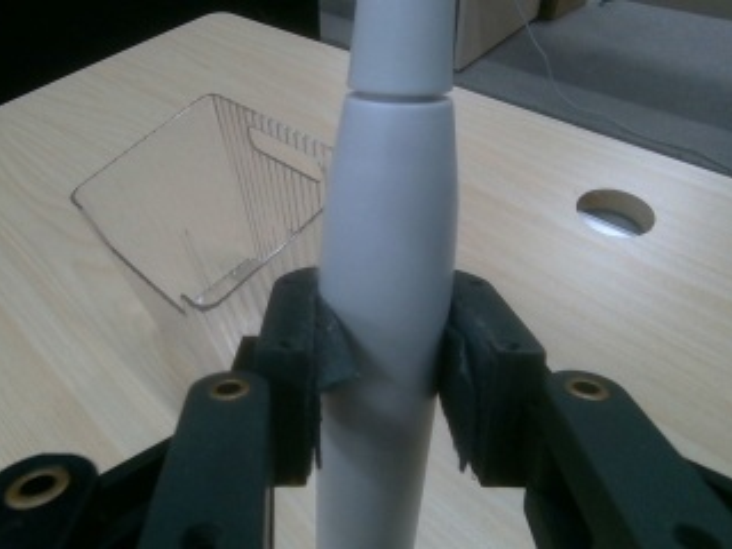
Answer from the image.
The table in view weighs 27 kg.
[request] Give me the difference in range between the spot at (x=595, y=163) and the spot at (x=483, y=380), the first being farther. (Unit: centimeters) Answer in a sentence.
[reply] Compared with the spot at (x=483, y=380), the spot at (x=595, y=163) is farther from the lens by 31.8 centimetres.
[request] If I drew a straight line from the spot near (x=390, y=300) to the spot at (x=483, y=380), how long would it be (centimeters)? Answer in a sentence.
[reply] The estimated distance from the spot at (x=483, y=380) to the spot near (x=390, y=300) is 1.9 centimetres.
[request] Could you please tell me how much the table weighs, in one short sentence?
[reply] The table weighs 27 kg.
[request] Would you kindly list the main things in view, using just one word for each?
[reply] Gripper, bottle, basket, table, hole, cable, floor
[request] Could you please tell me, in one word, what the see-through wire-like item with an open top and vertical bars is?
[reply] Basket
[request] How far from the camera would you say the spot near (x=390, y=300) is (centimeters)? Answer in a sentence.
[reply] Seen from the camera, the spot near (x=390, y=300) lies at a depth of 8.4 centimetres.
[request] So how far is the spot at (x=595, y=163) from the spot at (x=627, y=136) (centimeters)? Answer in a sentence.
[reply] The distance from the spot at (x=595, y=163) to the spot at (x=627, y=136) is 123.8 centimetres.
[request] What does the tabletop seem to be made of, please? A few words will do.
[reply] Light wood or wood-effect laminate
